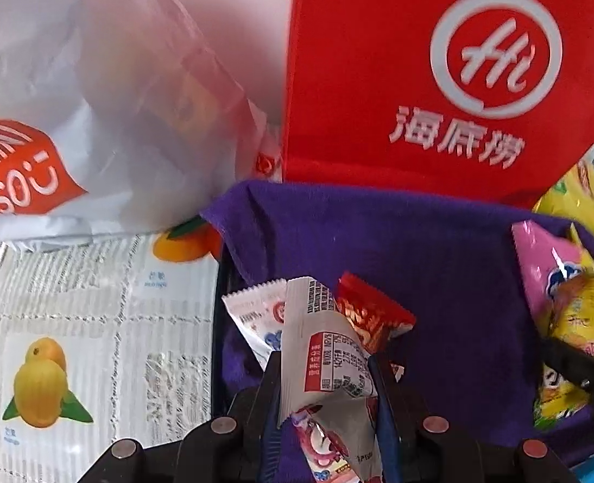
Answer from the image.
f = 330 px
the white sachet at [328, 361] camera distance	9 cm
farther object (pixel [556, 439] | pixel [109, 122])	pixel [556, 439]
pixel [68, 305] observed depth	20 cm
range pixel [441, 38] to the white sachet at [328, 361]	16 cm
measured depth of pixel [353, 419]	9 cm
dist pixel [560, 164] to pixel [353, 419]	24 cm
